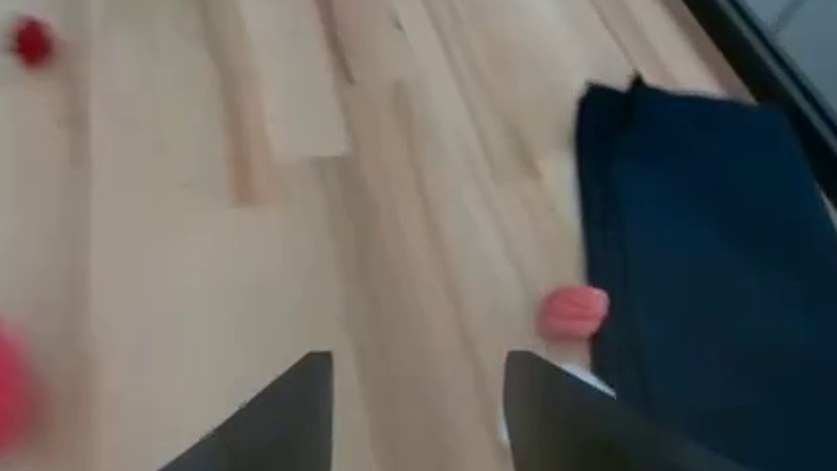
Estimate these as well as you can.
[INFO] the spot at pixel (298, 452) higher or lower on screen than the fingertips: lower
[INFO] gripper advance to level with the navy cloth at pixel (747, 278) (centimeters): 18.1
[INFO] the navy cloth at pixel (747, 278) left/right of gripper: right
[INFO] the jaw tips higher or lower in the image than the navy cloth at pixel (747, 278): lower
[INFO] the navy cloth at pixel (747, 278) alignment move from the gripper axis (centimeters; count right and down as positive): (16.8, 5.6)
